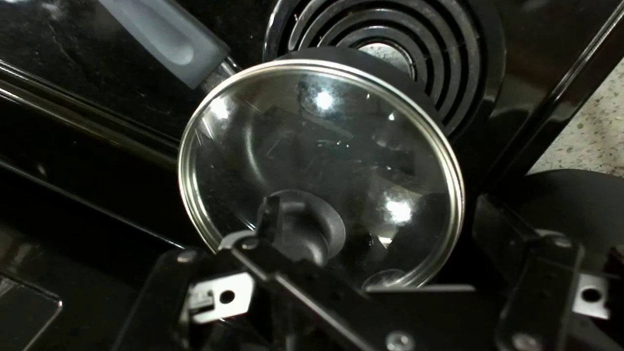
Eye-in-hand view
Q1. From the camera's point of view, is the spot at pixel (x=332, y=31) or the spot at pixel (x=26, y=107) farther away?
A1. the spot at pixel (x=26, y=107)

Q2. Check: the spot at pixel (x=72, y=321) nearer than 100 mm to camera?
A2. no

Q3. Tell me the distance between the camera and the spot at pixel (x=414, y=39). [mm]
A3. around 260 mm

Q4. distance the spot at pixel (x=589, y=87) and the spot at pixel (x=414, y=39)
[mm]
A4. around 127 mm

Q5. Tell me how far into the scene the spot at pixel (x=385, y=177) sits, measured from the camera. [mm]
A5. around 234 mm

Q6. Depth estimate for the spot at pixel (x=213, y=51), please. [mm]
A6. around 212 mm

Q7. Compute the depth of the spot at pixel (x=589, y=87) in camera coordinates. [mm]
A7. around 252 mm

